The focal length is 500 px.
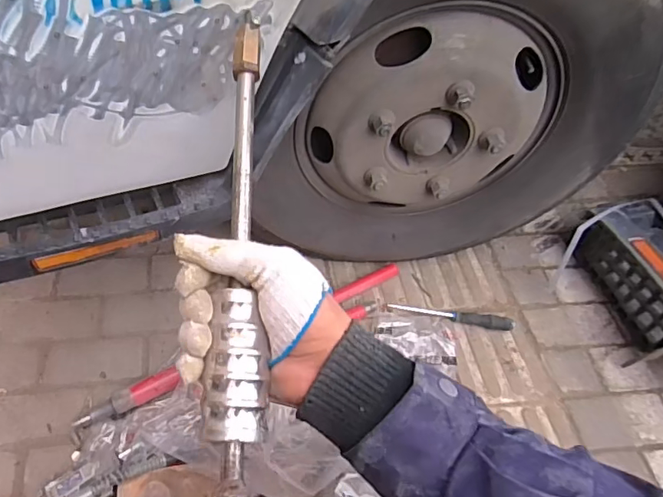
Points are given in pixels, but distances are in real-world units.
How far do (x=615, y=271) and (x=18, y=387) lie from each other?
1221 mm

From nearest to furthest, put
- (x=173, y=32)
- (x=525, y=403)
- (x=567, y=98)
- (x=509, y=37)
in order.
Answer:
1. (x=173, y=32)
2. (x=509, y=37)
3. (x=567, y=98)
4. (x=525, y=403)

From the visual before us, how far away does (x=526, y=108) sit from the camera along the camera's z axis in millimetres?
846

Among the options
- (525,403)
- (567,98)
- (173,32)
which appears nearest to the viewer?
(173,32)

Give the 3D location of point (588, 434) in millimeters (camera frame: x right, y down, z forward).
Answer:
(456, 336, 984)

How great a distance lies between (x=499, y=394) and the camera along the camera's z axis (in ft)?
3.302

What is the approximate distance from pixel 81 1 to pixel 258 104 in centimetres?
21.7

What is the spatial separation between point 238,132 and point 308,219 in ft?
1.919

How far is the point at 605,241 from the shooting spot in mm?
1143

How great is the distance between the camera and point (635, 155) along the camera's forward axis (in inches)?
61.30

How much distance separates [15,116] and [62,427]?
64.0 centimetres

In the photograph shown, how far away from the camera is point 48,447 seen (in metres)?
0.816

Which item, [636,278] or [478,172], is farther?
[636,278]

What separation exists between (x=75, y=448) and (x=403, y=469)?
72.6 centimetres

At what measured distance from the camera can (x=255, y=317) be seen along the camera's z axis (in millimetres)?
341

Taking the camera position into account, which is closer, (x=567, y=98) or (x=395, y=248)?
(x=567, y=98)

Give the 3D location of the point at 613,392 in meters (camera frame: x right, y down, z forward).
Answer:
(0.530, 0.275, 1.048)

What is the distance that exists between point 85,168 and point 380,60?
0.463m

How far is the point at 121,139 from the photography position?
1.604ft

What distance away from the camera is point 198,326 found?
1.073ft

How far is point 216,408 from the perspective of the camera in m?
0.324

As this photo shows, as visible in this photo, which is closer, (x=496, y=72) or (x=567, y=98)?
(x=496, y=72)

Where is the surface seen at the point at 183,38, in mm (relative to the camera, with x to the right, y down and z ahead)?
(-135, -191, 435)
